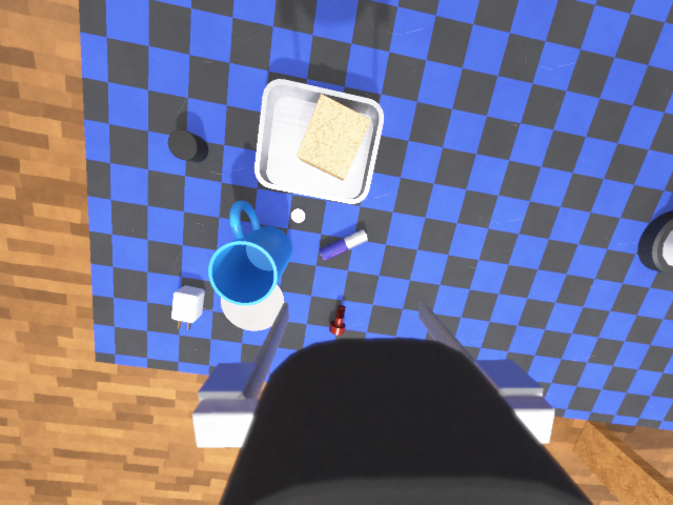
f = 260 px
- How far apart are point (x=189, y=377) and the tray at pixel (x=287, y=135) in real space, point to point? [cm] Answer in JSON.
- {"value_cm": 127.3}
- How far apart are the bolt at pixel (x=338, y=322) and the mug at pixel (x=247, y=263) in real space, point to point? [cm] Answer in JSON.
- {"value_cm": 14.9}
- How far apart are the battery at pixel (x=343, y=244) and the cylinder at pixel (x=187, y=146) in real space, point to point? [cm] Answer in JSON.
- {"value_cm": 21.4}
- How far apart are the coaster at pixel (x=255, y=314) and the box at pixel (x=332, y=138) in real space, point to point? [cm] Answer in JSON.
- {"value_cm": 25.8}
- How far apart are the coin at pixel (x=298, y=216) and point (x=2, y=280) in real space, point to point? [cm] Answer in JSON.
- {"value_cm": 149.0}
- How far apart are point (x=116, y=448) and point (x=41, y=483) in real space, point to point? [cm] Answer in JSON.
- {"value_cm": 45.1}
- Need depth of the bolt at pixel (x=338, y=322) from the camera. [cm] Answer in JSON.
- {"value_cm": 36.2}
- How far would I have to move to get from point (x=198, y=174) to point (x=576, y=398) in a straight line? [cm] Answer in JSON.
- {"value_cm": 68.3}
